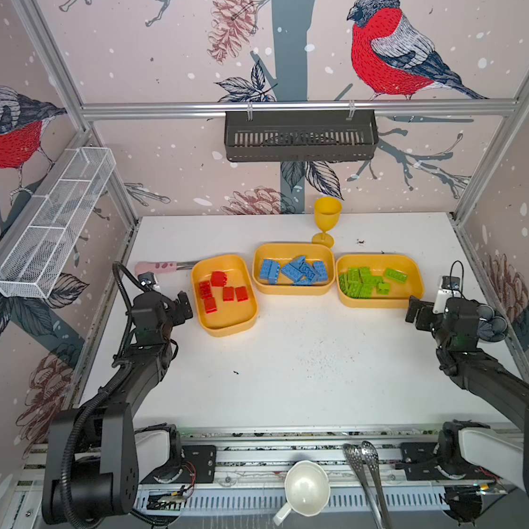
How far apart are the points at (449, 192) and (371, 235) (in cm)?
33.2
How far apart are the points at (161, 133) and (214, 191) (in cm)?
26.1
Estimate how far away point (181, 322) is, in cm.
82.9
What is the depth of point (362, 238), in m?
1.197
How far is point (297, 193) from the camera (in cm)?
122.6
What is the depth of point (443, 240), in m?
1.192
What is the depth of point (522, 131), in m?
0.993
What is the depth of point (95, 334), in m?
1.010
